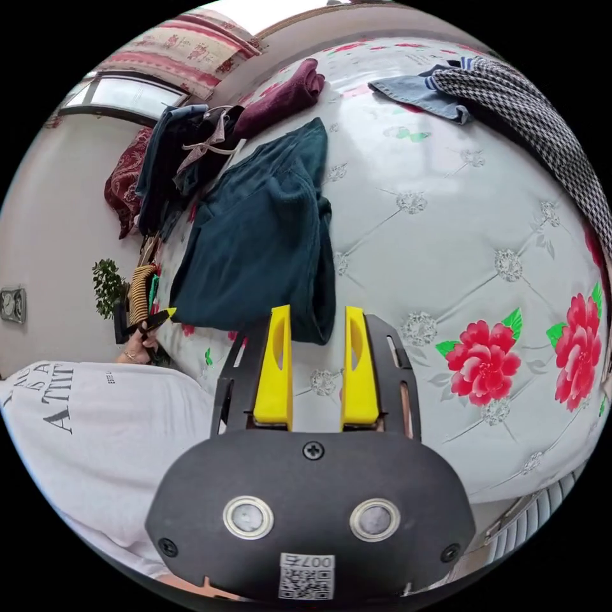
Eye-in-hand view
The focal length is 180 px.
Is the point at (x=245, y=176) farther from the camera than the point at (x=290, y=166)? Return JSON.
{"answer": true}

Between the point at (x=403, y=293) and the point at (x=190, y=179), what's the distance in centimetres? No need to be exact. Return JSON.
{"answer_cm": 70}

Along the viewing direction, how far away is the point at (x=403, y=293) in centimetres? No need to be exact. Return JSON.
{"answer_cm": 16}

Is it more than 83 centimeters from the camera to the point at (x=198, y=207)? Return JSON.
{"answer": false}

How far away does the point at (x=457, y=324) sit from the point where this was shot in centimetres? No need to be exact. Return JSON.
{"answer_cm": 13}

